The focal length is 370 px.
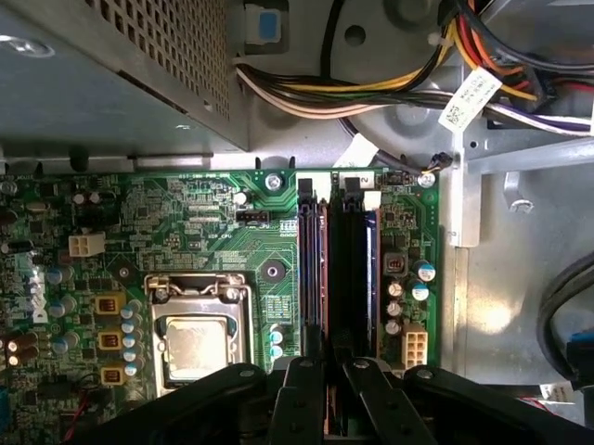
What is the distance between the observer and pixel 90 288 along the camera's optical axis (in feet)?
0.606

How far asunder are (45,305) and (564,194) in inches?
10.80

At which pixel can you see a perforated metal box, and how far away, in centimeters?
[120,65], 6.0 centimeters

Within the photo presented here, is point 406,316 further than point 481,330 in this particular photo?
No

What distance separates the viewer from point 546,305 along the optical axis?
186 millimetres

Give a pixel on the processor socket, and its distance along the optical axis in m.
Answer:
(200, 342), 0.180 m

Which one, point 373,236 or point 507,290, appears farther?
point 507,290

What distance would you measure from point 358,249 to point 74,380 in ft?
0.537

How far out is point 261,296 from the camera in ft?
0.597

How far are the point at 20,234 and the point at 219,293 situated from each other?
0.348ft

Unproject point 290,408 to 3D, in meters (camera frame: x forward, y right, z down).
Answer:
(0.085, -0.002, 0.043)

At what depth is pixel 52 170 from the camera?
7.41 inches

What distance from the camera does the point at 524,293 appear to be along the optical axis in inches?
7.64

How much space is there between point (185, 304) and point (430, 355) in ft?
0.407

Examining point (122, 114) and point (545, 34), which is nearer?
point (122, 114)

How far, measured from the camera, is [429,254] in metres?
0.177

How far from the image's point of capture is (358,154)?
0.175 metres

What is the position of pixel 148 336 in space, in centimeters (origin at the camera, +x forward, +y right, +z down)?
(18.2, -7.4, 5.5)

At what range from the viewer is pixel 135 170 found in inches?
7.22
